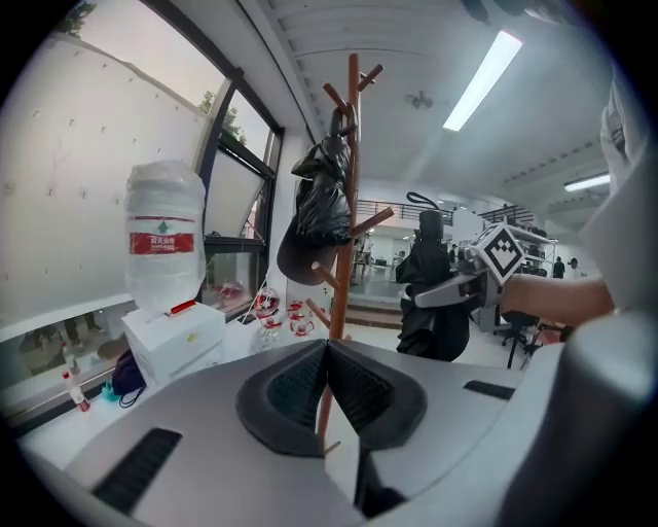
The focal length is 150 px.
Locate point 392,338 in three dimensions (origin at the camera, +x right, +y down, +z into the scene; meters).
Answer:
(0.921, 1.032, 1.928)

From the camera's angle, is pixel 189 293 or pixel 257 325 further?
pixel 257 325

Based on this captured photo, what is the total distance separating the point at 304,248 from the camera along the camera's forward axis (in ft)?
0.973

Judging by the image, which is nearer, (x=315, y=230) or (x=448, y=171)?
(x=315, y=230)

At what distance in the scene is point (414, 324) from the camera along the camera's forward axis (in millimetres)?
216

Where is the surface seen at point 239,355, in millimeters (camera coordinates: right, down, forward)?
(-646, 690, 974)

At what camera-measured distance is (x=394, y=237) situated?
3.944 meters

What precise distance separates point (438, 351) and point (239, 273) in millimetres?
1836

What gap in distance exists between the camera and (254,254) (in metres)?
1.688

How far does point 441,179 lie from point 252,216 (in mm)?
3583

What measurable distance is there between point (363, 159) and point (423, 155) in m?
1.075

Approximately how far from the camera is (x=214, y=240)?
103.3 centimetres

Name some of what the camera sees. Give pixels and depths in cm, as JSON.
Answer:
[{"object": "umbrella", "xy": [431, 313], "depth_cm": 20.4}, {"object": "stand", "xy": [353, 153], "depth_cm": 28.4}, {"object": "black bag", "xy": [320, 200], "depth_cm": 23.4}]

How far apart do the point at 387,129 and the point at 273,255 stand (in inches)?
90.85

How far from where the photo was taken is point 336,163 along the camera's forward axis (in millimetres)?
230

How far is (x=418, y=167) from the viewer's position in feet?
7.919

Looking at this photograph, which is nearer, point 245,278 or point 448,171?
point 245,278

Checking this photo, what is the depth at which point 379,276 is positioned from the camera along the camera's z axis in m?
4.024
